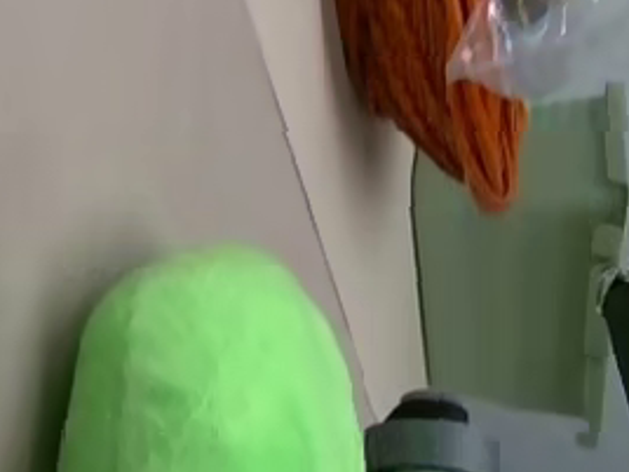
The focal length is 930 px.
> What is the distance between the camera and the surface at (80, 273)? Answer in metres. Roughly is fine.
0.16m
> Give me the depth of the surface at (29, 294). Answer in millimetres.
146mm
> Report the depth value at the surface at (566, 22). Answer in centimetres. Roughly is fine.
35cm
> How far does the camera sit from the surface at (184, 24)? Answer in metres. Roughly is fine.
0.21m
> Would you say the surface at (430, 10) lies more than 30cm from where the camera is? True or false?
true
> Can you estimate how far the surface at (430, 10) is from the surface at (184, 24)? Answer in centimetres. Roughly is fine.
17cm
